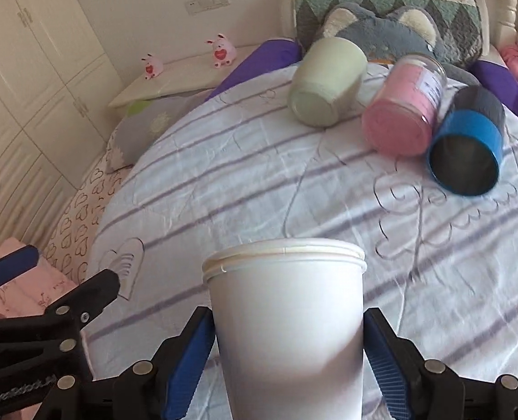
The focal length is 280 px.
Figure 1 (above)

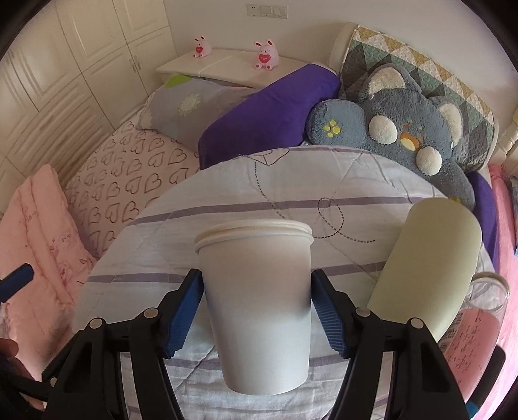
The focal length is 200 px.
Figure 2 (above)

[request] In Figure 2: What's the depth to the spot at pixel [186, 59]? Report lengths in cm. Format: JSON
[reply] {"value_cm": 100.5}
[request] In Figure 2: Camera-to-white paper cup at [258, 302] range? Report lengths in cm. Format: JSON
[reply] {"value_cm": 8.7}
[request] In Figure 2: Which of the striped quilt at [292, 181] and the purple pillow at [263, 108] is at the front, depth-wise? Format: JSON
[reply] {"value": "striped quilt"}
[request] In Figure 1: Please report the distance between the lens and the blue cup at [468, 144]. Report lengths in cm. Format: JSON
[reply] {"value_cm": 16.8}
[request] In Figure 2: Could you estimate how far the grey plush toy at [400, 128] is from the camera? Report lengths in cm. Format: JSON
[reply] {"value_cm": 47.2}
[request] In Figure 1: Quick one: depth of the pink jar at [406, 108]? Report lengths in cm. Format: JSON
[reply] {"value_cm": 19.9}
